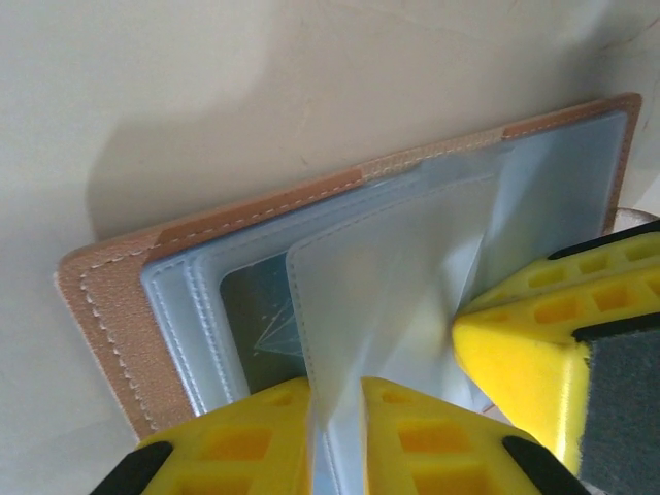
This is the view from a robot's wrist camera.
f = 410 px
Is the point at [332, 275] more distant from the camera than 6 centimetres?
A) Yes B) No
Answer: A
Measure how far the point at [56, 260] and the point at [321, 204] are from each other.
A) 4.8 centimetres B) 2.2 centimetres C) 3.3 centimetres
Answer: A
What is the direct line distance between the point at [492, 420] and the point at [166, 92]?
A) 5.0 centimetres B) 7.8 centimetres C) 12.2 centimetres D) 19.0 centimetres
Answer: B
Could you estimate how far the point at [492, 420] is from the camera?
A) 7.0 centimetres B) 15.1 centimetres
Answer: A
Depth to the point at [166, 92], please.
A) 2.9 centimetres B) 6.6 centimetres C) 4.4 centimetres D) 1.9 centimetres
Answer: B
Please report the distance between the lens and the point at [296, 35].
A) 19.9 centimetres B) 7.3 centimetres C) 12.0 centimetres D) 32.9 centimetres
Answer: B
